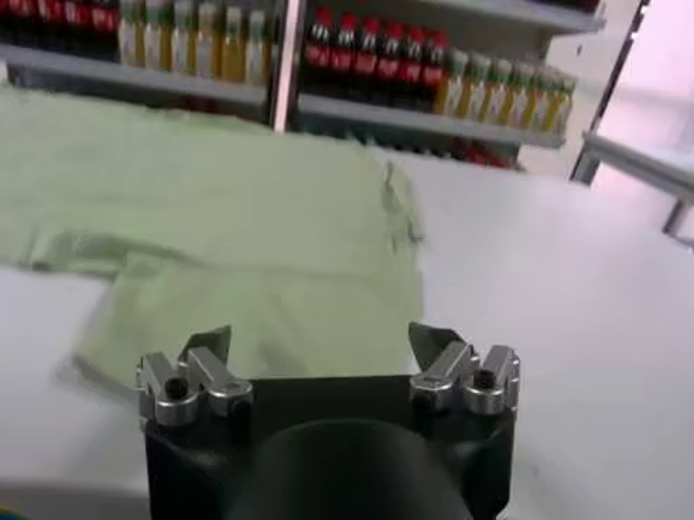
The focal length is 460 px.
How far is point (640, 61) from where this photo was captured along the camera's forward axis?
2.05m

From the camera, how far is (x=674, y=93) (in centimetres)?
209.5

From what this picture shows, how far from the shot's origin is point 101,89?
1352 mm

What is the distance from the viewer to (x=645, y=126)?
2171mm

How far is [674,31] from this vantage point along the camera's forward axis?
1.98 metres

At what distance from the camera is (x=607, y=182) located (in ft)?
7.95

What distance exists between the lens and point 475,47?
4.607 feet

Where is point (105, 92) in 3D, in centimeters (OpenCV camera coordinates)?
(-72.6, -50.2, 135.7)

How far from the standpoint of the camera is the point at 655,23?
1.98m

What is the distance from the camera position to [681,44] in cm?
200.4
